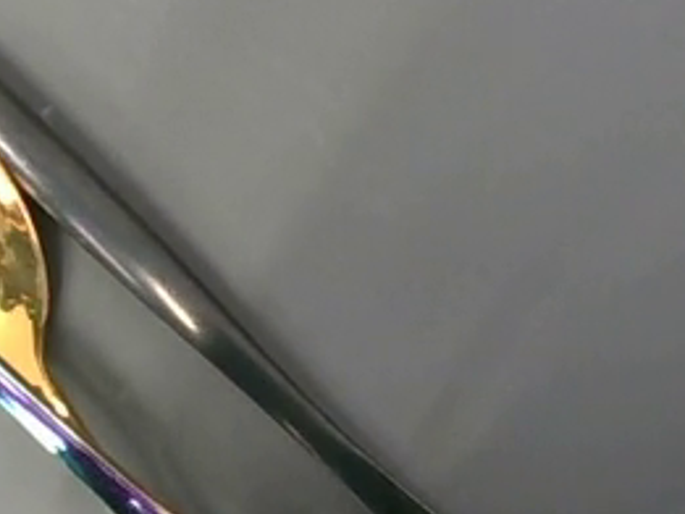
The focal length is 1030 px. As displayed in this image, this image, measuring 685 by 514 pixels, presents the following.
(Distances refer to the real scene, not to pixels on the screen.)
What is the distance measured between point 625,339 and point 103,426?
0.248 ft

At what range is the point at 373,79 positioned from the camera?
0.142 meters

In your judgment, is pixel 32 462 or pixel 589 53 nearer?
pixel 589 53

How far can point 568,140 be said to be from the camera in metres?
0.138

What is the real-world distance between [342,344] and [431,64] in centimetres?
3.9

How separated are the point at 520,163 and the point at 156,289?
0.053 metres

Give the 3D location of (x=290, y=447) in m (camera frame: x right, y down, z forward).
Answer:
(-0.008, 0.027, 0.147)

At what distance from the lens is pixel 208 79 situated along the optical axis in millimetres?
147

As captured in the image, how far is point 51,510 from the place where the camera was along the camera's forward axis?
15.8 cm

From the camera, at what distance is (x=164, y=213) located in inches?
5.91

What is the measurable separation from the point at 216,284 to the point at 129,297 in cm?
1.3

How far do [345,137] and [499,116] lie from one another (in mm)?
20

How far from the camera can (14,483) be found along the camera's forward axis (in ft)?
0.521

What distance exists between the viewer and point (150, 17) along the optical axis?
0.486 ft

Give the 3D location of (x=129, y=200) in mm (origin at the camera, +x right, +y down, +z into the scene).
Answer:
(-31, -8, 151)

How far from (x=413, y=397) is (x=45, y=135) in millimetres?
66

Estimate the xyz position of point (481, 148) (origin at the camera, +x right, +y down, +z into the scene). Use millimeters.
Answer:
(17, -14, 140)

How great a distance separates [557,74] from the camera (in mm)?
138

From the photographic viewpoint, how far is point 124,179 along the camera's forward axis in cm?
15.1
